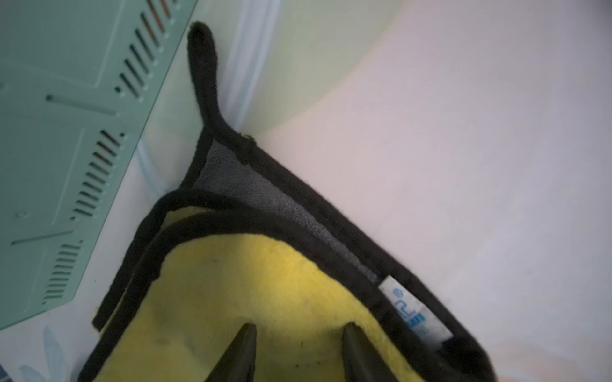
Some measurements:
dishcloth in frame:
yes
